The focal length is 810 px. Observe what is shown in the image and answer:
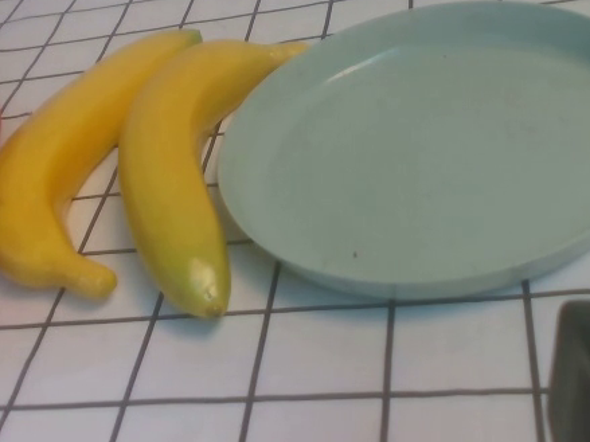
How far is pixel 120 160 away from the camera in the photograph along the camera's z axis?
344 mm

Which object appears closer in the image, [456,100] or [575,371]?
[575,371]

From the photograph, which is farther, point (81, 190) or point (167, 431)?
point (81, 190)

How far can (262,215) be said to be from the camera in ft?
1.07

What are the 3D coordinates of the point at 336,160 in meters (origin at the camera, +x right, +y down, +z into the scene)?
(0.018, -0.026, 0.349)

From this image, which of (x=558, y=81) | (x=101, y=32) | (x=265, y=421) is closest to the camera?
(x=265, y=421)

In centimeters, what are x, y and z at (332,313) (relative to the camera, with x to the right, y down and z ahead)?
(1.4, 3.4, 29.4)

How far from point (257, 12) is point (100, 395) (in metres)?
0.27

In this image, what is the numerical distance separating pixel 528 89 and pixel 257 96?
0.12 m

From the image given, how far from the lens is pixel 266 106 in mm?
375

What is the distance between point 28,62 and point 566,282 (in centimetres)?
37.6

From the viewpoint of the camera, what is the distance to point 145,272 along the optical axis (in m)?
0.35

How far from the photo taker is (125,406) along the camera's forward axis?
0.29 m

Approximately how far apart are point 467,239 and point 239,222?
85mm

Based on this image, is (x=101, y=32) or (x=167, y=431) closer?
(x=167, y=431)

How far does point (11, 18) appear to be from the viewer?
0.58 metres

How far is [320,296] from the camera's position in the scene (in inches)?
11.81

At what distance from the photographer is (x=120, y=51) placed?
0.42m

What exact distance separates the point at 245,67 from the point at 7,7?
11.20 inches

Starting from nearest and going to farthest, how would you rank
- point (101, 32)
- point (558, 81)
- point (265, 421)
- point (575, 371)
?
point (575, 371) < point (265, 421) < point (558, 81) < point (101, 32)

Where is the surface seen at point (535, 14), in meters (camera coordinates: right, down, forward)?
(0.108, -0.093, 0.364)

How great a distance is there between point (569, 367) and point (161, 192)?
223 millimetres

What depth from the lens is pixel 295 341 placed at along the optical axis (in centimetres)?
28.9
